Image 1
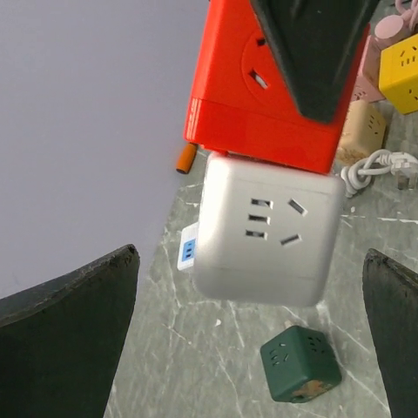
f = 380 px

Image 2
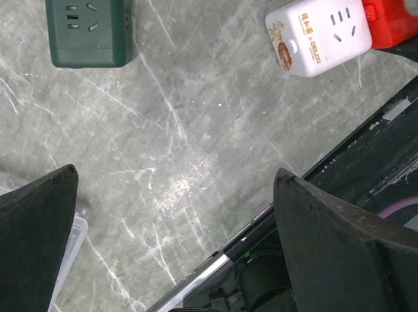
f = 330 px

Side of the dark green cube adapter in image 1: right.
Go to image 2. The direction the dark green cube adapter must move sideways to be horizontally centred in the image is right.
